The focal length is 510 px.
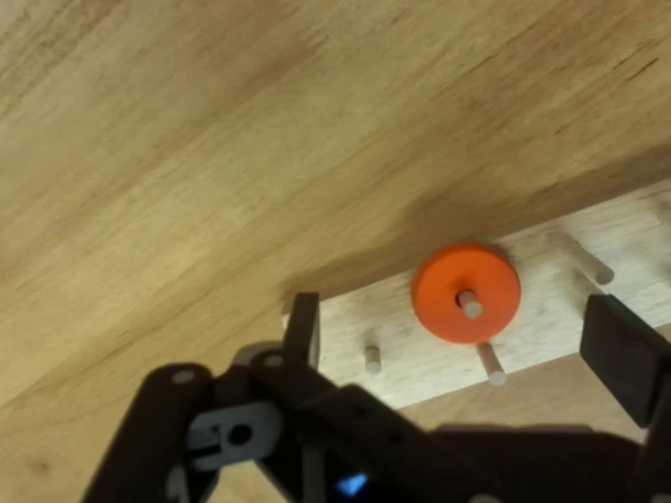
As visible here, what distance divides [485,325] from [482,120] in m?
0.074

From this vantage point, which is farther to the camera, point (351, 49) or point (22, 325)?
point (22, 325)

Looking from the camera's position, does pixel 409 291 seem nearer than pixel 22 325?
Yes

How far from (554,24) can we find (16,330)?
234 millimetres

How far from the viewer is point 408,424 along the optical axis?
88 millimetres

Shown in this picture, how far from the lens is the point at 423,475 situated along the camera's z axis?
2.89 inches

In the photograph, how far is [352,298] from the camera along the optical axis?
194 millimetres

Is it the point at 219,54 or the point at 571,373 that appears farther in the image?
the point at 571,373

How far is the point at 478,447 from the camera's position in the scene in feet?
0.294

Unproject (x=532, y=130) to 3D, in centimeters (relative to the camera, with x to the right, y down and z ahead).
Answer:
(6.9, -4.3, 17.7)

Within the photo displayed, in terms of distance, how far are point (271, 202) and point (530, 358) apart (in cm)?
11.8

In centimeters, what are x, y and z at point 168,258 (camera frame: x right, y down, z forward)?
(-6.5, 0.3, 20.1)

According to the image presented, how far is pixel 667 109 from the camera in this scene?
0.173 meters

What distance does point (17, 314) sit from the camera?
0.212 m

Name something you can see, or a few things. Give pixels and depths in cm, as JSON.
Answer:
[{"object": "disk", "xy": [436, 293], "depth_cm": 18.5}]

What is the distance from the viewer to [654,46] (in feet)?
0.547

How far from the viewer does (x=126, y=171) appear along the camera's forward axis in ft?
0.627

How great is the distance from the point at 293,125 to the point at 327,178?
2.2cm
